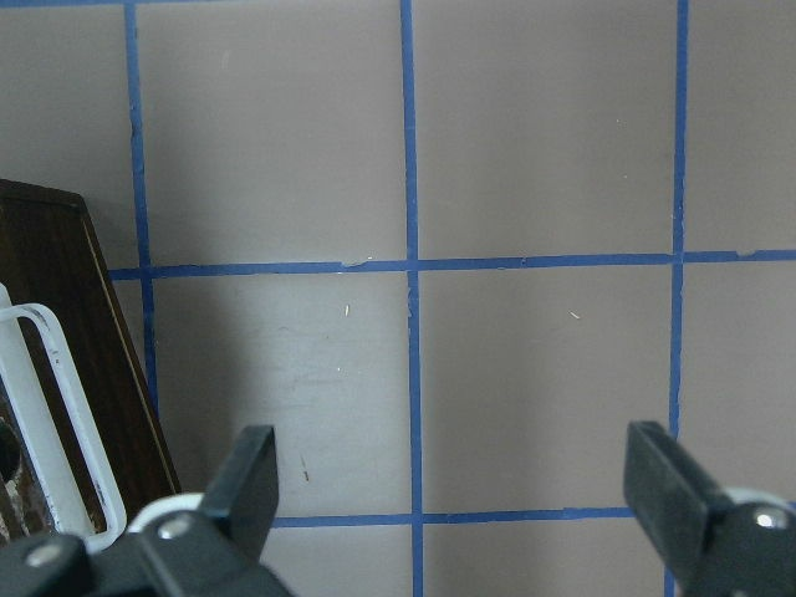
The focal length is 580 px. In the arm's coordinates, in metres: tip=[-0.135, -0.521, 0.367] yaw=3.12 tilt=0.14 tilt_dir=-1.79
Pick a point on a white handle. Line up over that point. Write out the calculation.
White handle: pixel (20, 379)
Where the gripper would land: (419, 312)
Gap right in the picture ≈ -0.251 m
Gap up in the picture ≈ -0.023 m
Picture right, in the arm's axes = (cos(yaw), sin(yaw)) = (cos(3.12), sin(3.12)) = (-1.000, 0.022)
Picture up, in the arm's axes = (-sin(yaw), cos(yaw)) = (-0.022, -1.000)
Move = gap right × picture right + gap up × picture up = -0.251 × (-1.000, 0.022) + (-0.023) × (-0.022, -1.000) = (0.252, 0.017) m
Target = tip + move = (-0.135, -0.521) + (0.252, 0.017) = (0.117, -0.504) m
Length of the move = √(0.252² + 0.017²) = 0.253 m
Lined up before the move (within 0.02 m)? 0.253 ≥ 0.02, so no
